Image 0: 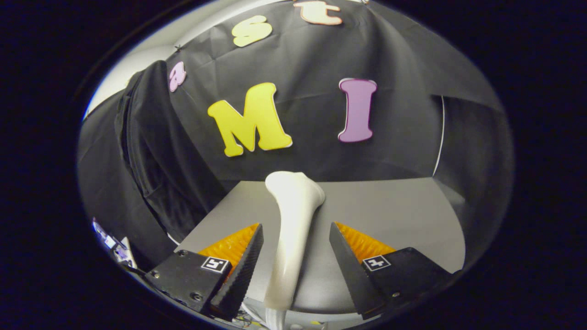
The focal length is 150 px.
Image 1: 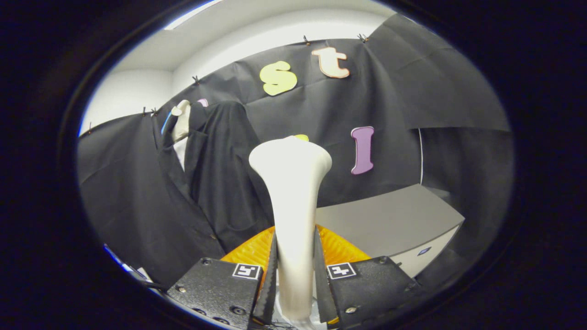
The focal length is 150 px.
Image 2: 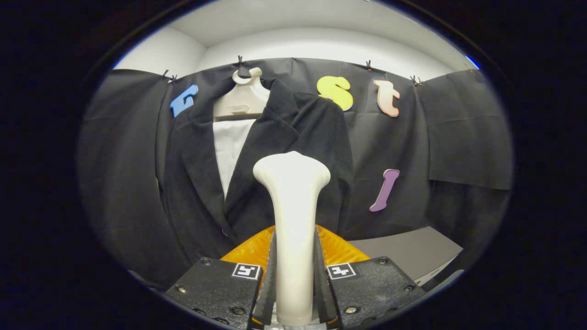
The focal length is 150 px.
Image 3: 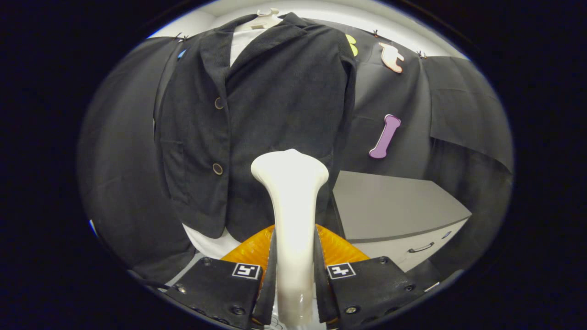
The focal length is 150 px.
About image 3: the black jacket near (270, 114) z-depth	21 centimeters.
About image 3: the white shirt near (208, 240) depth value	29 centimeters.
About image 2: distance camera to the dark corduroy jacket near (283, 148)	22 centimeters.
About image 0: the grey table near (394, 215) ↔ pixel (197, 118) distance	83 centimeters.
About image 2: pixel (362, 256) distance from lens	8 centimeters.
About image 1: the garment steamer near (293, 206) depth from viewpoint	13 centimeters.
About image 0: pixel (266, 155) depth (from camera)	64 centimeters.
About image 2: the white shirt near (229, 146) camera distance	23 centimeters.
